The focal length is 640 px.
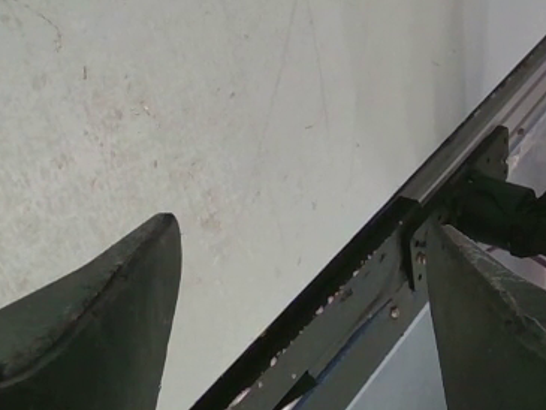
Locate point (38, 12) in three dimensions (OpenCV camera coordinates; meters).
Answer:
(-0.095, -0.078, 0.259)

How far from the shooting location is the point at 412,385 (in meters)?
0.662

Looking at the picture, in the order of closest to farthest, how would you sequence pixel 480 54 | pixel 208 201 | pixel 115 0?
pixel 115 0, pixel 208 201, pixel 480 54

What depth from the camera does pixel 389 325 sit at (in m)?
0.573

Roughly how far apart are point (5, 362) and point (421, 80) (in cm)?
47.6

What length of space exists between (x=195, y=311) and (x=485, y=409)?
295 mm

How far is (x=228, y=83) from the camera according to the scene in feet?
1.146

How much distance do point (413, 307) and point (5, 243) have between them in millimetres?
412

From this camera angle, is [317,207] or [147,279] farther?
[317,207]

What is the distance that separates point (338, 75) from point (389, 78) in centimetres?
6.6

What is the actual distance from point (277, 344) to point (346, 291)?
0.075 meters

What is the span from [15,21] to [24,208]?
0.079 meters

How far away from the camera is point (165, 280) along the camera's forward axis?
0.447ft

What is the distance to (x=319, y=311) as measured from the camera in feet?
1.583

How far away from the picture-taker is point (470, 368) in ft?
0.356

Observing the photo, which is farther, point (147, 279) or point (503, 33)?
point (503, 33)

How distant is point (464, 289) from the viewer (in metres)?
0.110

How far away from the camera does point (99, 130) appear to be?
0.976 ft

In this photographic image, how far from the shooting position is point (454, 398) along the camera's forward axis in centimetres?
12.1

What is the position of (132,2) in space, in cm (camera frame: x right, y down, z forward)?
(-6.4, -9.2, 29.0)

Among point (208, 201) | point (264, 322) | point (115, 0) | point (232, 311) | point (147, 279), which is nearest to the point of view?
point (147, 279)

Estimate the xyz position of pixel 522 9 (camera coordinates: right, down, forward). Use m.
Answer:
(0.255, -0.198, 0.628)

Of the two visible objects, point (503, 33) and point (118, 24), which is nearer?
point (118, 24)
